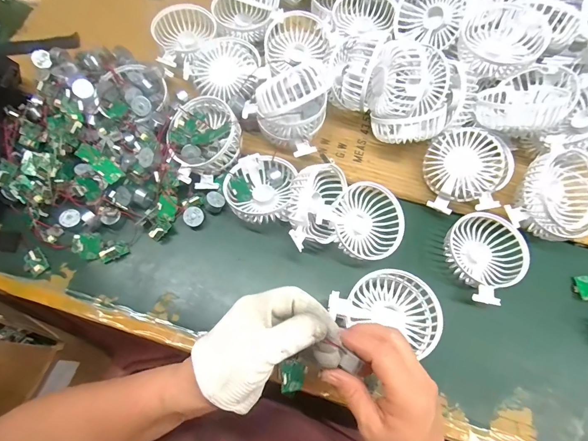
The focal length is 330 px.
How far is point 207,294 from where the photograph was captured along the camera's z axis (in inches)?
14.88

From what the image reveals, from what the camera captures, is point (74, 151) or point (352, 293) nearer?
point (352, 293)

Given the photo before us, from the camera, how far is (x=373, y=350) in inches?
9.66

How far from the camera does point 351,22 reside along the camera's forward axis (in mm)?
490

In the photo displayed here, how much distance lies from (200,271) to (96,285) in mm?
114

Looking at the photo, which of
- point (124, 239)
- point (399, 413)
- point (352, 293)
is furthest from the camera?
point (124, 239)

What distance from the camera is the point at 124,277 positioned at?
37.3 centimetres

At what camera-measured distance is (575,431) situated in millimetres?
343

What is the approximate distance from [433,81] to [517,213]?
7.50 inches

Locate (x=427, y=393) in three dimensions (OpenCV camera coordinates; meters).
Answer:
(0.093, 0.121, 0.233)

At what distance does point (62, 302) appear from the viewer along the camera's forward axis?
1.183 ft

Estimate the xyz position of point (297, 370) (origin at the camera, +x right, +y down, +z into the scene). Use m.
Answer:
(0.002, 0.123, 0.270)

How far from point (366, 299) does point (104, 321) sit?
28.1cm

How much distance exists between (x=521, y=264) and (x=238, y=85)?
0.403 m

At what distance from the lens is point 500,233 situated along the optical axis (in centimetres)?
41.2

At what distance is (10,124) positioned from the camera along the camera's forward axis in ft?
1.247

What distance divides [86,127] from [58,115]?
0.112 feet

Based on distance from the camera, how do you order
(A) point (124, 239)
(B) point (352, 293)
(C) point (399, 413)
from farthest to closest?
(A) point (124, 239) > (B) point (352, 293) > (C) point (399, 413)

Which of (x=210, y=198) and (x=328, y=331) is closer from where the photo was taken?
(x=328, y=331)

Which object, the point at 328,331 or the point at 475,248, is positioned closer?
the point at 328,331

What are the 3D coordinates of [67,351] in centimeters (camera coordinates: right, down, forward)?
(-33.8, 19.6, 48.9)

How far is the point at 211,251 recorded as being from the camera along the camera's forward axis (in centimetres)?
39.4

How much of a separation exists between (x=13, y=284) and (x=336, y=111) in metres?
0.448
